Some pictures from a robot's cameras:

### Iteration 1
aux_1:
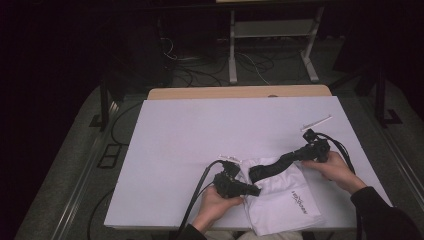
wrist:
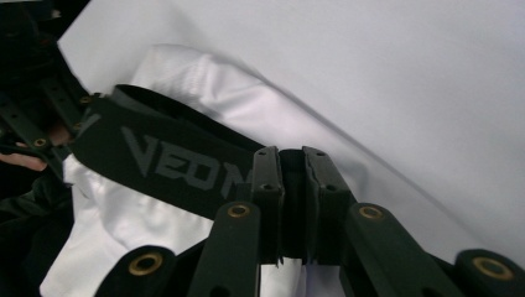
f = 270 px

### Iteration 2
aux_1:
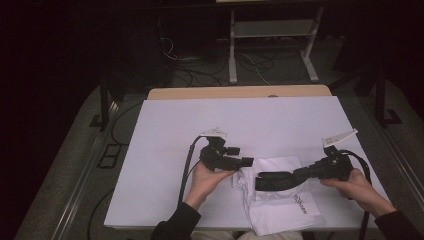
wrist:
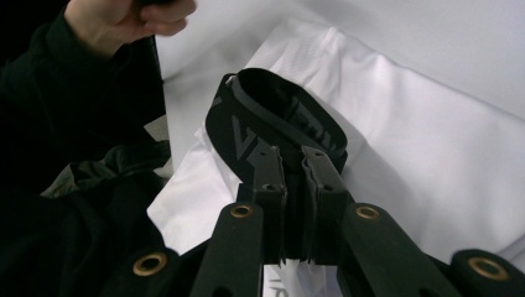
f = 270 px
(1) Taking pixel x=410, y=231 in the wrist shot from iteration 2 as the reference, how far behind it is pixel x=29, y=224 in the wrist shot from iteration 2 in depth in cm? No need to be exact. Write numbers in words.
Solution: nineteen centimetres
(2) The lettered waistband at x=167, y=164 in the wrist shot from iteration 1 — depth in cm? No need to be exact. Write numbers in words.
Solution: thirteen centimetres
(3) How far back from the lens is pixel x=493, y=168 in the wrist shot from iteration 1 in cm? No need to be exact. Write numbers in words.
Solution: nine centimetres
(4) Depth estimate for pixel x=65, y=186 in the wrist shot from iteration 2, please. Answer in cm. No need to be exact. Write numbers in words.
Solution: forty-nine centimetres
